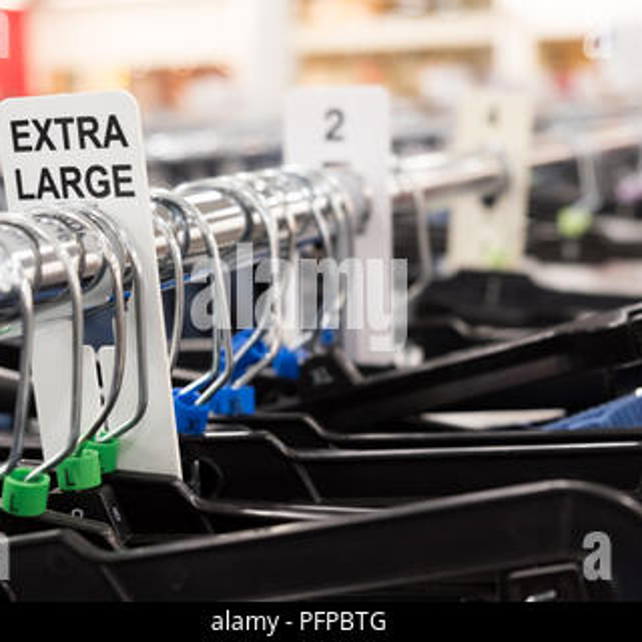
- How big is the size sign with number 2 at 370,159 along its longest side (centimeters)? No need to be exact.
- Maybe 14 cm.
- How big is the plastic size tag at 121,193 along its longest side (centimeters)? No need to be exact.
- Maybe 14 cm.
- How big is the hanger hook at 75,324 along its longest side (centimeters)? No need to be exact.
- Maybe 8 cm.
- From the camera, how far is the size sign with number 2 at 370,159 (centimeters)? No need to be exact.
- Maybe 85 cm.
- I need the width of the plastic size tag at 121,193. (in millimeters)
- 53 mm
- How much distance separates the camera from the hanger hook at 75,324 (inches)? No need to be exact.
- The depth is 22 in.
